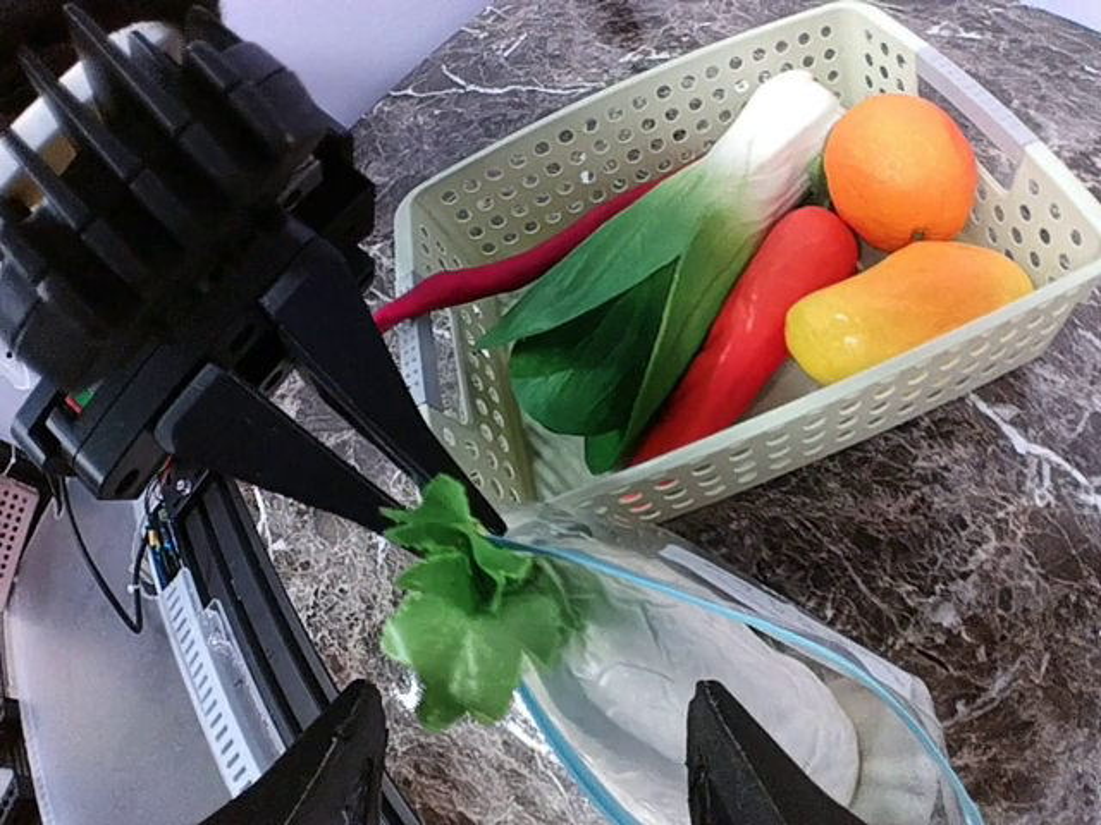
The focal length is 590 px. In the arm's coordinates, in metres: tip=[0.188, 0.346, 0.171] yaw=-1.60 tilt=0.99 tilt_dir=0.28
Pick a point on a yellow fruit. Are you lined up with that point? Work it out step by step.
Yellow fruit: pixel (938, 284)
Where the gripper would land, going straight down: (597, 707)
Offset right in the picture ≈ 0.127 m
Offset up in the picture ≈ 0.136 m
Picture right, in the arm's axes = (cos(yaw), sin(yaw)) = (cos(-1.60), sin(-1.60)) = (-0.029, -1.000)
Picture up, in the arm's axes = (-sin(yaw), cos(yaw)) = (1.000, -0.029)
Move = offset right × picture right + offset up × picture up = 0.127 × (-0.029, -1.000) + 0.136 × (1.000, -0.029) = (0.132, -0.131) m
Target = tip + move = (0.188, 0.346) + (0.132, -0.131) = (0.320, 0.215) m
Length of the move = √(0.132² + (-0.131)²) = 0.186 m
Lined up (within 0.02 m)? 0.186 ≥ 0.02, so no
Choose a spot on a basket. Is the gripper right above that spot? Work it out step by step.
Basket: pixel (494, 205)
Where the gripper would land, going straight down: (597, 707)
Offset right in the picture ≈ -0.079 m
Offset up in the picture ≈ 0.264 m
Picture right, in the arm's axes = (cos(yaw), sin(yaw)) = (cos(-1.60), sin(-1.60)) = (-0.029, -1.000)
Picture up, in the arm's axes = (-sin(yaw), cos(yaw)) = (1.000, -0.029)
Move = offset right × picture right + offset up × picture up = -0.079 × (-0.029, -1.000) + 0.264 × (1.000, -0.029) = (0.266, 0.071) m
Target = tip + move = (0.188, 0.346) + (0.266, 0.071) = (0.454, 0.417) m
Length of the move = √(0.266² + 0.071²) = 0.275 m
Lined up (within 0.02 m)? 0.275 ≥ 0.02, so no
